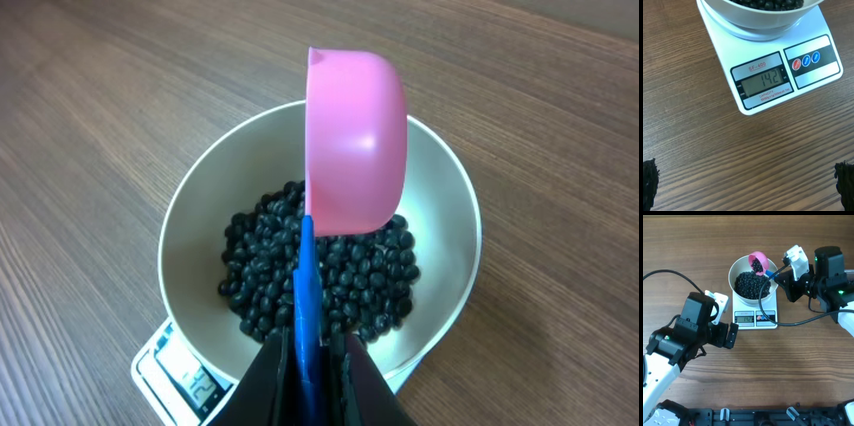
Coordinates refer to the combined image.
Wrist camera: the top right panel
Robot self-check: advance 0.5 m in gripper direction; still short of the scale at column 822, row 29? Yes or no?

no

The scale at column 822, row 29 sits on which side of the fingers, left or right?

right

